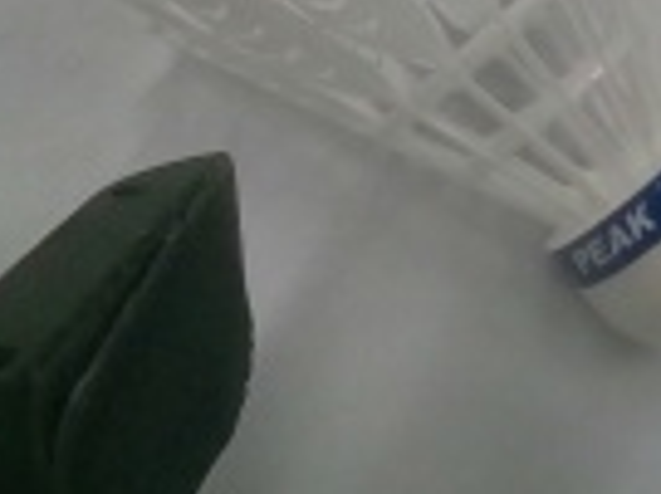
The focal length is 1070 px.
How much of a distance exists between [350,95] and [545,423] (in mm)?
47

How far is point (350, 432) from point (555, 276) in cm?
3.4

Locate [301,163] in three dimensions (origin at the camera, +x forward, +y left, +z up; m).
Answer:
(0.142, 0.003, 0.011)

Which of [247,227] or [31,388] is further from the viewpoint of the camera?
[247,227]

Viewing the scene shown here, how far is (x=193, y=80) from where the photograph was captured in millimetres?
146

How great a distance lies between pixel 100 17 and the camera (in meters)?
0.148

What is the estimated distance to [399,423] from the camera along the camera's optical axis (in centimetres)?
12.9

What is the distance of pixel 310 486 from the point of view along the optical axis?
0.125 meters

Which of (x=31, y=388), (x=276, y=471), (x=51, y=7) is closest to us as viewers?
(x=31, y=388)

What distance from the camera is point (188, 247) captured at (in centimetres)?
8.8

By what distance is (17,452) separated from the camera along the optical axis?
6.8cm

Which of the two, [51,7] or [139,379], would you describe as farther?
[51,7]

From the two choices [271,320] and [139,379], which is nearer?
[139,379]

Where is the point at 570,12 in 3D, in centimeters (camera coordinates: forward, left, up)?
(11.0, -2.6, 2.5)

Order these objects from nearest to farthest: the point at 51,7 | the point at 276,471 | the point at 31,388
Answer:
the point at 31,388, the point at 276,471, the point at 51,7

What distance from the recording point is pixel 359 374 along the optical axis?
13.1 centimetres

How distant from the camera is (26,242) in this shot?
5.27 inches

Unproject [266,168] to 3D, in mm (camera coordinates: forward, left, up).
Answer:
(141, 8, 10)

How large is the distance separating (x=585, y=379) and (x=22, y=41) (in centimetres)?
8.5

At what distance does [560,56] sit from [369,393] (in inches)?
1.83

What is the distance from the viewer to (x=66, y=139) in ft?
0.459
